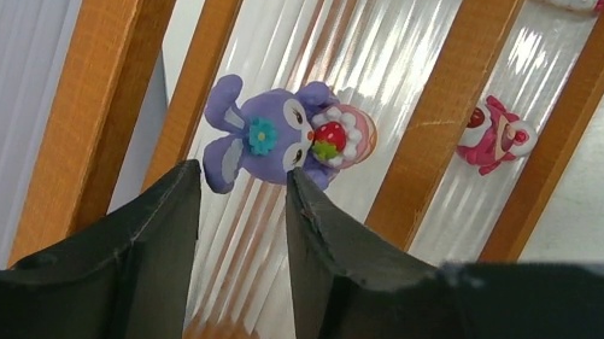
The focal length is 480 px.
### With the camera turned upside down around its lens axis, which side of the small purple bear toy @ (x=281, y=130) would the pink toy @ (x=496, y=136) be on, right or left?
Left

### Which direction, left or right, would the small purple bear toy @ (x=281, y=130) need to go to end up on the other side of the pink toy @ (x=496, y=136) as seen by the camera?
Right

